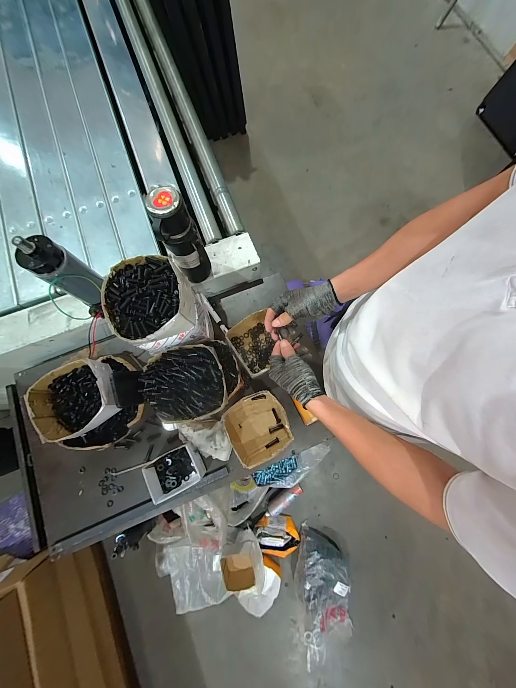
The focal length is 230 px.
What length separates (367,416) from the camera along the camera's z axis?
0.404m

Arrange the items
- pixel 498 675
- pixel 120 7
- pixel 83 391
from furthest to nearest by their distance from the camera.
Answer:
pixel 498 675 → pixel 120 7 → pixel 83 391

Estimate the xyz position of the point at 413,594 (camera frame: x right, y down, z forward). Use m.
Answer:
(0.708, 1.143, 1.072)

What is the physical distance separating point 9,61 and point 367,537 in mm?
2268

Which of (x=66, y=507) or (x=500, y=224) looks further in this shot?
(x=66, y=507)

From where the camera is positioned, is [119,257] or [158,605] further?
[158,605]

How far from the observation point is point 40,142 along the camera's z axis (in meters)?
0.703

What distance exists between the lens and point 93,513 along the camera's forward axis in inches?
22.78

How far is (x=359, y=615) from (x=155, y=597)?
93.7cm

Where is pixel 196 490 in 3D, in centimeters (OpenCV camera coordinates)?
(-15.3, 36.5, 58.4)

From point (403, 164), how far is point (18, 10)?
201.7 cm

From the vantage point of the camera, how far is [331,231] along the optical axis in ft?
5.163

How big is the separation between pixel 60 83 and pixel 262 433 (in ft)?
4.131

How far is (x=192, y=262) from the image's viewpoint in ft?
1.741

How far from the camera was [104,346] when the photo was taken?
2.174 feet

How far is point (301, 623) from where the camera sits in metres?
0.992

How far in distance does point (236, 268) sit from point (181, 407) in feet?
1.252

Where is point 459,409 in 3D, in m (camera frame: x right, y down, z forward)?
(0.186, 0.060, 0.218)

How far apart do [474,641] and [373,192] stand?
2397 mm

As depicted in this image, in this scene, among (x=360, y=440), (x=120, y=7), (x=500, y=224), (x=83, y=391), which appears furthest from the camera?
(x=120, y=7)

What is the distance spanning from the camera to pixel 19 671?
69.0 cm

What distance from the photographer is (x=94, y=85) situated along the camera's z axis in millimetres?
744
